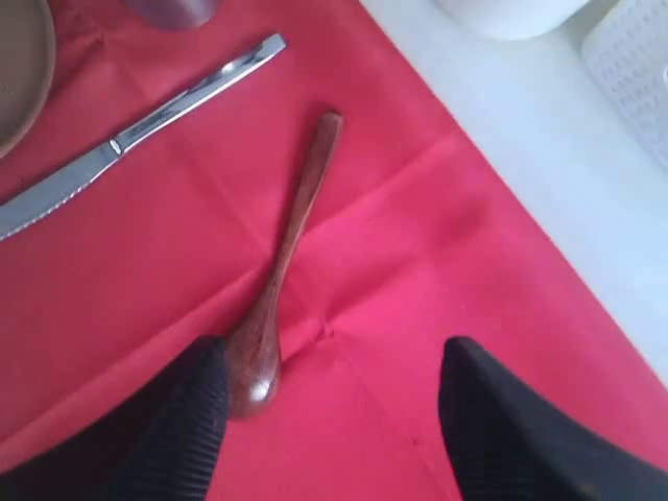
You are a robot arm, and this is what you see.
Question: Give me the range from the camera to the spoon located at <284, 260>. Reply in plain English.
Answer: That's 28.0 cm.

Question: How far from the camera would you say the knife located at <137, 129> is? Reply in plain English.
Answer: Depth: 28.5 cm.

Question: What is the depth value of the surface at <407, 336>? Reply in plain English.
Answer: The surface at <407, 336> sits about 27.9 cm away.

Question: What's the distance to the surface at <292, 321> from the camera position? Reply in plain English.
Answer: Roughly 27.9 cm.

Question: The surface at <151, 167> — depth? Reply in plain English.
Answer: About 28.5 cm.

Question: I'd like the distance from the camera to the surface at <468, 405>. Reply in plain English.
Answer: It's roughly 10.0 cm from the lens.

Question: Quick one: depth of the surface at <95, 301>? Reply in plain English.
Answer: Depth: 28.0 cm.

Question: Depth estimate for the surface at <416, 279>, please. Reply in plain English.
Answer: Approximately 28.1 cm.

